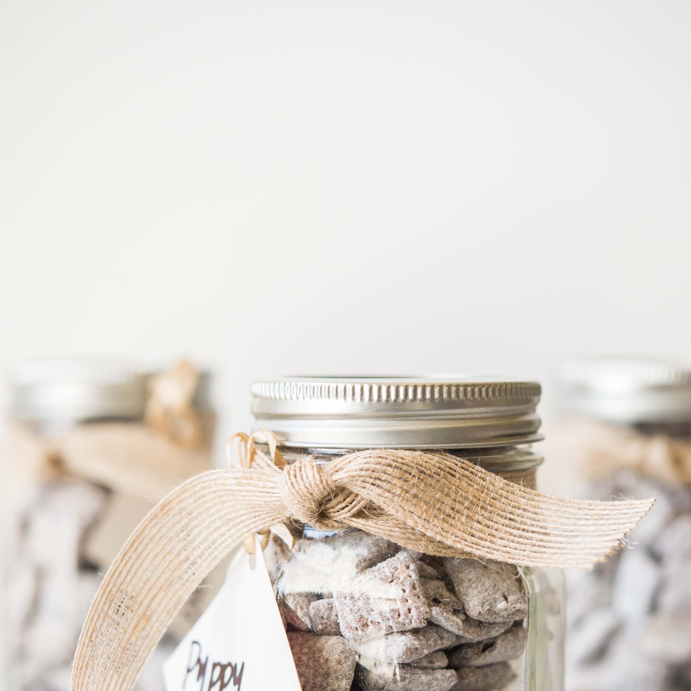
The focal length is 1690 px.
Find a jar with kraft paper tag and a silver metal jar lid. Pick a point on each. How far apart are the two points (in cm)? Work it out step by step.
Jar with kraft paper tag: pixel (365, 657), depth ≈ 39.3 cm
Silver metal jar lid: pixel (396, 412), depth ≈ 39.6 cm
Offset in the image plane ≈ 5.8 cm
Depth offset = 39.6 − 39.3 = 0.3 cm
Total distance = √(offset in the image plane² + depth offset²) = √(5.8² + 0.3²) = 5.8 cm
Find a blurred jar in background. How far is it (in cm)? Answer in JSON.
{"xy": [663, 584], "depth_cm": 52.6}
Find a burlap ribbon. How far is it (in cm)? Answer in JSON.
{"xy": [324, 501], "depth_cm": 39.7}
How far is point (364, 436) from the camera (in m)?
0.398
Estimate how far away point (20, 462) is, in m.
0.531
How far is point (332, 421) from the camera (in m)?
0.400
